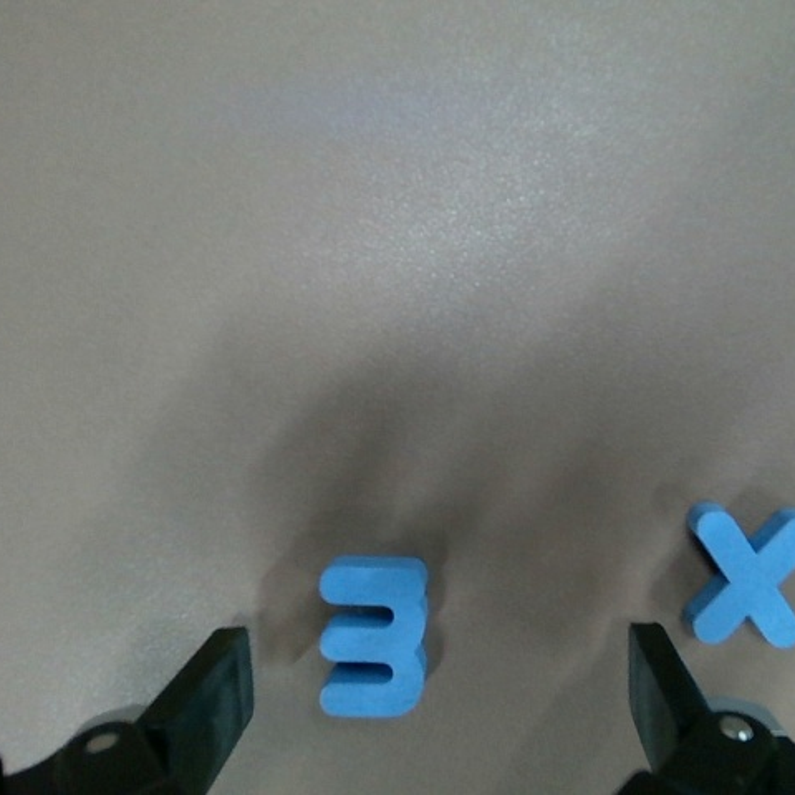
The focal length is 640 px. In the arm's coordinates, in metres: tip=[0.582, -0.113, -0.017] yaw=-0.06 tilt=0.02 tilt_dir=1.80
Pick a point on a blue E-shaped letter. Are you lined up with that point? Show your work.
Blue E-shaped letter: pixel (375, 638)
Going straight down, the gripper lands at: (441, 633)
Error right in the image ≈ -0.014 m
Error up in the image ≈ 0.010 m
Image right, in the arm's axes = (cos(yaw), sin(yaw)) = (cos(-0.06), sin(-0.06)) = (0.998, -0.060)
Image up, in the arm's axes = (-sin(yaw), cos(yaw)) = (0.060, 0.998)
Move = error right × image right + error up × image up = -0.014 × (0.998, -0.060) + 0.010 × (0.060, 0.998) = (-0.013, 0.011) m
New position = tip + move = (0.582, -0.113) + (-0.013, 0.011) = (0.569, -0.102) m
Distance to move = √((-0.013)² + 0.011²) = 0.017 m
Lined up (within 0.02 m)? 0.017 < 0.02, so yes
